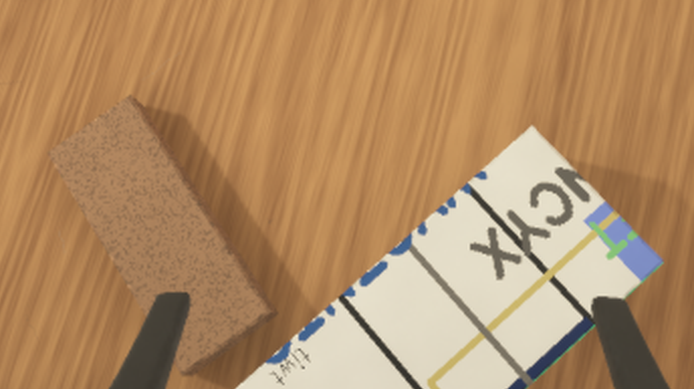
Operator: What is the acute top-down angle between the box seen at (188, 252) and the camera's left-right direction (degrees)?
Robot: 55 degrees
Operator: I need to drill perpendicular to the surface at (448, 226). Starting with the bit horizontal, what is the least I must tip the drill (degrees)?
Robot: 90 degrees
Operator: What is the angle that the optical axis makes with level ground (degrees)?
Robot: 78 degrees
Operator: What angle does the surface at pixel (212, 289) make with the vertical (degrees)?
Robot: 90 degrees
